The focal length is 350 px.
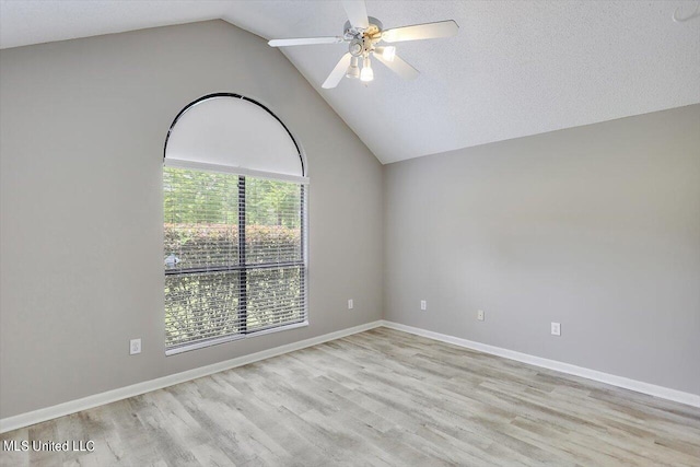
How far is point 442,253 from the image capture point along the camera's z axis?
441 cm

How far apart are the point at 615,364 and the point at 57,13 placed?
4.89 meters

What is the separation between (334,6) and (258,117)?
1330mm

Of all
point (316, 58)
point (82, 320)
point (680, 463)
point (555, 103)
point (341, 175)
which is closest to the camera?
point (680, 463)

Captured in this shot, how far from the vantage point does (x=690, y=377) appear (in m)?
2.75

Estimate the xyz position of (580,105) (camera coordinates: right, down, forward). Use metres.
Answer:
(2.00, -1.11, 3.08)

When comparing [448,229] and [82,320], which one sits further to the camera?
[448,229]

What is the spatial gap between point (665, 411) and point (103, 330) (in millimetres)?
4314

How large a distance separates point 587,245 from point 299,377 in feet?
9.59

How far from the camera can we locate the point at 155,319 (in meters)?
3.04

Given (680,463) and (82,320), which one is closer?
(680,463)

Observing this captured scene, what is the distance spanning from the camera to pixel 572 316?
3.35m

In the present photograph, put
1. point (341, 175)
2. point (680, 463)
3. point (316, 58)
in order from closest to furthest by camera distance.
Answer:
point (680, 463) → point (316, 58) → point (341, 175)

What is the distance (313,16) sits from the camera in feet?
10.7

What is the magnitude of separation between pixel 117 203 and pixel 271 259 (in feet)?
5.16

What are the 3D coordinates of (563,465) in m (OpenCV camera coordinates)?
(1.23, 1.33, 2.03)

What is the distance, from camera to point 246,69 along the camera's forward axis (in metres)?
3.63

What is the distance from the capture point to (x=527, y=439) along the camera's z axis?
229 centimetres

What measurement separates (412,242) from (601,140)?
2307 mm

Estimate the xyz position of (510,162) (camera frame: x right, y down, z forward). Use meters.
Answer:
(1.71, -0.76, 3.78)

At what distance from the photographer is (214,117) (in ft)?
11.4

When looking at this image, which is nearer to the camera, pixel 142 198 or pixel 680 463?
pixel 680 463

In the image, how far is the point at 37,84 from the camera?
2.48 metres
